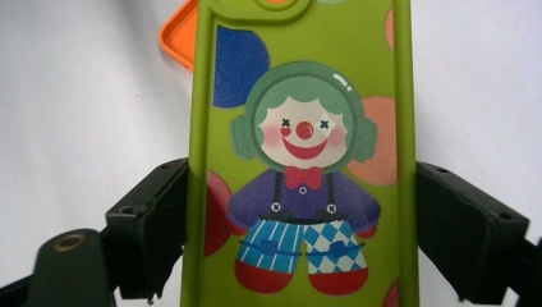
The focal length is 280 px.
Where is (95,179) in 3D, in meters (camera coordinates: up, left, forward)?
(-0.016, 0.108, 0.169)

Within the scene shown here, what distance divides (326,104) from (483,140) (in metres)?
0.153

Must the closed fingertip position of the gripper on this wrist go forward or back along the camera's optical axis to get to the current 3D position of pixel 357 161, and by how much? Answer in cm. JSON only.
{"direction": "back", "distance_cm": 3.5}

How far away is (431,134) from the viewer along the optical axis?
0.576ft

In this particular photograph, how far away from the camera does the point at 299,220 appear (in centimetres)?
7.5

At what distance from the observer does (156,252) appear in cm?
6.1

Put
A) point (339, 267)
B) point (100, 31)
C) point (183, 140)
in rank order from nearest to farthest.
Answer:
point (339, 267) < point (183, 140) < point (100, 31)

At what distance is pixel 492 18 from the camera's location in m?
0.197

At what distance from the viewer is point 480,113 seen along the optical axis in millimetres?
179

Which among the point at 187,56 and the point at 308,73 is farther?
the point at 187,56

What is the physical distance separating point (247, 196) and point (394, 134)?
0.045 m

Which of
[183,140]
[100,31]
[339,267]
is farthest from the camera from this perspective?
[100,31]

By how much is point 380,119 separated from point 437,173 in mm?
21

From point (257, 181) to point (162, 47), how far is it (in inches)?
5.89

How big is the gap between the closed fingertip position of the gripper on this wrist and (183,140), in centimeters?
9.1

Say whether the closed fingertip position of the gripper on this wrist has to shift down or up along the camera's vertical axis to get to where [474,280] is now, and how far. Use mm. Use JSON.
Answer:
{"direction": "down", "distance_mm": 18}

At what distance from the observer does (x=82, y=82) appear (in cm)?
18.6

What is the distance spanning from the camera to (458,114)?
7.05 inches

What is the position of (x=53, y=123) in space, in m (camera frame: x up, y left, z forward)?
(0.020, 0.141, 0.179)

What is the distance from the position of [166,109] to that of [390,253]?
15.6cm

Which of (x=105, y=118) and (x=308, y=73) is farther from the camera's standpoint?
(x=105, y=118)

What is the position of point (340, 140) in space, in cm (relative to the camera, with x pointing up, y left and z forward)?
(0.4, -2.0, 7.8)

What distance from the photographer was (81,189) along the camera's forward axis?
16.8cm

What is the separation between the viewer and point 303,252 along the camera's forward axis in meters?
0.074

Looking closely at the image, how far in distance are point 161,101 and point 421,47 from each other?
0.181 metres

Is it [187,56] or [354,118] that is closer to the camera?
[354,118]

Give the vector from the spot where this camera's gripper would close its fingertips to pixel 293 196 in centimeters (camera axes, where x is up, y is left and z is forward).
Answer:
(-0.3, 0.3, -3.7)
